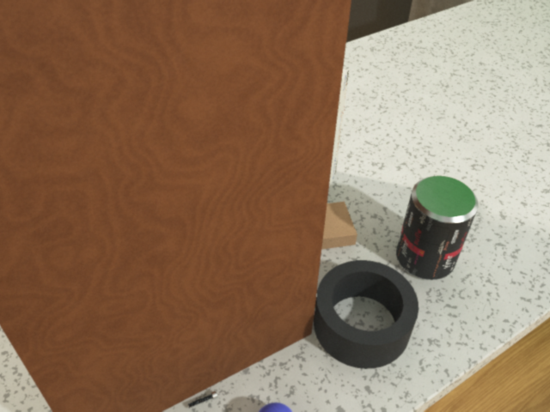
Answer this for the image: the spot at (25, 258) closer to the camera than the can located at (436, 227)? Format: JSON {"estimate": true}
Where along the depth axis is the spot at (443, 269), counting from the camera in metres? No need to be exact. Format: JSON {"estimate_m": 0.65}
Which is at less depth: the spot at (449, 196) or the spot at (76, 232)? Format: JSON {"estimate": "spot at (76, 232)"}
